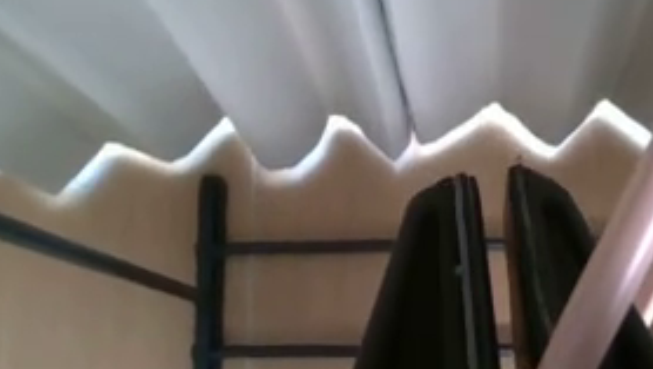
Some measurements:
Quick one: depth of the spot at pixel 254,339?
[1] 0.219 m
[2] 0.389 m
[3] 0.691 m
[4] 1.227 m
[4] 1.227 m
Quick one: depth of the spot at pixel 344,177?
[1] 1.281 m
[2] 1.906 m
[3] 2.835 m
[1] 1.281 m
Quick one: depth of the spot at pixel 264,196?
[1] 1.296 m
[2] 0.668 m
[1] 1.296 m
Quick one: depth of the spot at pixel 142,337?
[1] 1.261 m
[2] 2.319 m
[1] 1.261 m
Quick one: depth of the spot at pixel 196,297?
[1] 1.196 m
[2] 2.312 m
[1] 1.196 m
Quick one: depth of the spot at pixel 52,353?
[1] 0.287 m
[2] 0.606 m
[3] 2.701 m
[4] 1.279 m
[4] 1.279 m
